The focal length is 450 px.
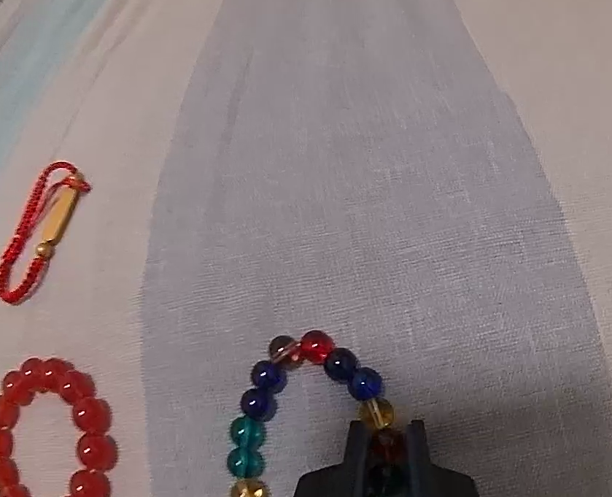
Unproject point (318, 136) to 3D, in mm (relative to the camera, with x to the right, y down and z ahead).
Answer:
(4, -45, 178)

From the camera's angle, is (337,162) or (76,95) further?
(76,95)

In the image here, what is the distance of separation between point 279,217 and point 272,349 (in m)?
0.049

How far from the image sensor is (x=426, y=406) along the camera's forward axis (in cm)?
11.7

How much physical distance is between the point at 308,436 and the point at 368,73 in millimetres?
154

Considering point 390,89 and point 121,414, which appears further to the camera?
point 390,89

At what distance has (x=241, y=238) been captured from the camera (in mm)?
162

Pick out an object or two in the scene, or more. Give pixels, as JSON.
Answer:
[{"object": "multicoloured bead bracelet", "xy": [260, 411]}]

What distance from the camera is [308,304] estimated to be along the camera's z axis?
0.142 m

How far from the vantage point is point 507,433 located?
0.350 ft

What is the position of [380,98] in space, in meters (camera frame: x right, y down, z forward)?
(0.029, -0.064, 0.182)

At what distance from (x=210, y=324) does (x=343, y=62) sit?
0.134 metres

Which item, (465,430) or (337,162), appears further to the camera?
(337,162)

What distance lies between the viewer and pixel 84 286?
0.571 ft

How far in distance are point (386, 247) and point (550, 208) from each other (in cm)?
5.8

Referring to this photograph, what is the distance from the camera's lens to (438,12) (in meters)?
0.211

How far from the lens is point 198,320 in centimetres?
15.1

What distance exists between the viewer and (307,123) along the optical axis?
184 mm
